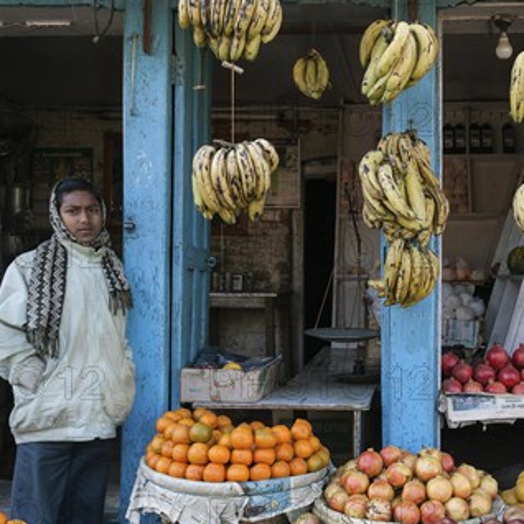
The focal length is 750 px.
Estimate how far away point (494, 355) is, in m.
4.16
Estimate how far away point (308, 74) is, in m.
3.95
